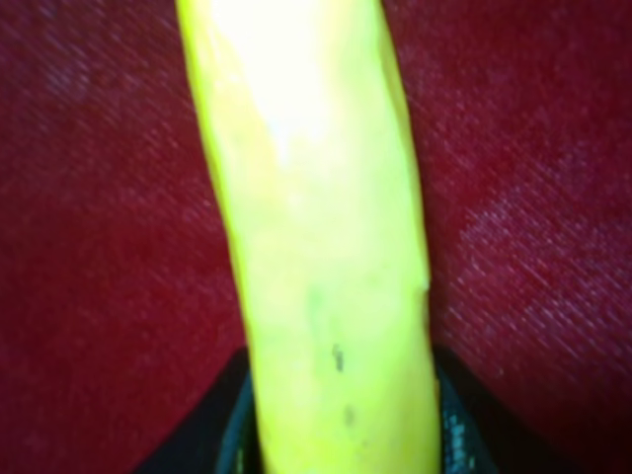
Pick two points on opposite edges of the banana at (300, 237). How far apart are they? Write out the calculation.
True span ≈ 3.1 cm
Edge pixels: (230, 251), (420, 214)
Span in the image = sqrt((420 - 230)^2 + (251 - 214)^2) = 194 px
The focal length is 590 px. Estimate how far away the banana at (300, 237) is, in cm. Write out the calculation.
Distance from the camera = focal length * true span / span in the image = 590 * 3.1 / 194 = 9.4 cm
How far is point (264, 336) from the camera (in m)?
0.092
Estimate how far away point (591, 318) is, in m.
0.132
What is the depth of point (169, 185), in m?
0.135
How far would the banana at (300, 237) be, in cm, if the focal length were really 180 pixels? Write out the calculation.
Distance from the camera = focal length * true span / span in the image = 180 * 3.1 / 194 = 2.9 cm
